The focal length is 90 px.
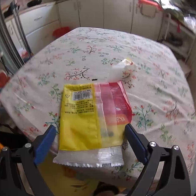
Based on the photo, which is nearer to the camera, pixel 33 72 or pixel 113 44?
pixel 33 72

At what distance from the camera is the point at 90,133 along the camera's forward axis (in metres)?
0.106

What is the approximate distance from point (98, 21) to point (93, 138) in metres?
1.373

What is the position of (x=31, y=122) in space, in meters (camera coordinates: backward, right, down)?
(-0.121, -0.109, 0.039)

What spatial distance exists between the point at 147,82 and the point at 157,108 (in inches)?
2.39

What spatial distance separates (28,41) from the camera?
0.748 metres

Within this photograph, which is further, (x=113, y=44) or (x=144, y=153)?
(x=113, y=44)

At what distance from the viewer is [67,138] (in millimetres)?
103

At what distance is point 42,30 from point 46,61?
3.962 feet

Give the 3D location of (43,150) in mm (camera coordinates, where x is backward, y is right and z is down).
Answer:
(-68, -52, 51)

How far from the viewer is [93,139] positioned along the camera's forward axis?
103 millimetres

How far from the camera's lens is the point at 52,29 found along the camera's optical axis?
0.998 metres

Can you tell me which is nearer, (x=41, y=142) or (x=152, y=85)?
(x=41, y=142)

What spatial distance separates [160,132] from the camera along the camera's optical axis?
11.1 cm

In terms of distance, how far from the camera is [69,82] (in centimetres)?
16.9

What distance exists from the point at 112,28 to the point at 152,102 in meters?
1.260

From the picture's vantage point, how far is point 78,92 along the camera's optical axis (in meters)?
0.141
